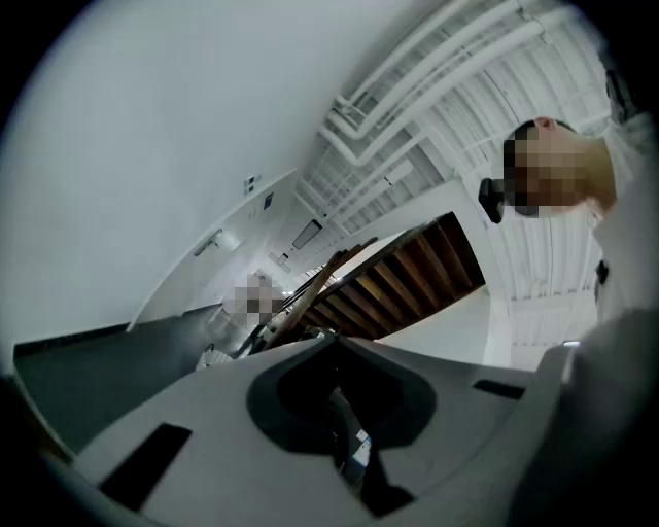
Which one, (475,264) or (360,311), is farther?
(360,311)

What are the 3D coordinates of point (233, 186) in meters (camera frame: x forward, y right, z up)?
(0.918, -0.694, 0.525)

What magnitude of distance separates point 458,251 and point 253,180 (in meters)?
2.15

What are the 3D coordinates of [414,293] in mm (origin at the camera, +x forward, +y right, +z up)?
(1919, 1091, -429)

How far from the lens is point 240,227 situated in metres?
1.59

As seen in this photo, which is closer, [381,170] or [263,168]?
[263,168]

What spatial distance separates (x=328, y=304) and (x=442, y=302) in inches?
63.61

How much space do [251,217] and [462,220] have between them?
218.6 cm

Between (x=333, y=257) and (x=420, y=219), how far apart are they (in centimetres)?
152.3

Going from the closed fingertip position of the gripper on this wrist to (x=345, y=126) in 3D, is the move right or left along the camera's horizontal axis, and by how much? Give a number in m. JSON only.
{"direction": "right", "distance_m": 0.095}

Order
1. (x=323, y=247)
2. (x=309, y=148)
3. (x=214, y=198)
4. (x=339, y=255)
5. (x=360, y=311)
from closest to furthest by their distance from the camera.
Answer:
(x=214, y=198)
(x=309, y=148)
(x=360, y=311)
(x=339, y=255)
(x=323, y=247)

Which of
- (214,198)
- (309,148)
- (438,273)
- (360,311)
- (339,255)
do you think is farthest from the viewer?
(339,255)

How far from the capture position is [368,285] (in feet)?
6.22

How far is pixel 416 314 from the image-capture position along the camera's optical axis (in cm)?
194.7

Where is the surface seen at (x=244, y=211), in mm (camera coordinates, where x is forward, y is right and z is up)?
(1368, -863, 494)

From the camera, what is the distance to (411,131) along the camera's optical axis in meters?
0.91

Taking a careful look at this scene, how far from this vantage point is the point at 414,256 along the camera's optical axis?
5.444 ft

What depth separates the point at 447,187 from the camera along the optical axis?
1062 mm

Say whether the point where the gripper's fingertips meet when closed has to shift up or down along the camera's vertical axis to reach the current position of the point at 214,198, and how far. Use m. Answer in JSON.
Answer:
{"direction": "up", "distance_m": 0.470}

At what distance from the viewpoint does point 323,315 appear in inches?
93.13

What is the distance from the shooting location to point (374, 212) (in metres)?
1.95

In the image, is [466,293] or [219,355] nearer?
[219,355]

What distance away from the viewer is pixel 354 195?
1.56 m

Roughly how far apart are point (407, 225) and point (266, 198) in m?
1.56

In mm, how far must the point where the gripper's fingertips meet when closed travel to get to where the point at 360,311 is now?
2261

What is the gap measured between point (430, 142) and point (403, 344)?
2.37m

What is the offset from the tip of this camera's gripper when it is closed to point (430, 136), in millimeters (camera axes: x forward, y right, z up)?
(699, 684, 940)
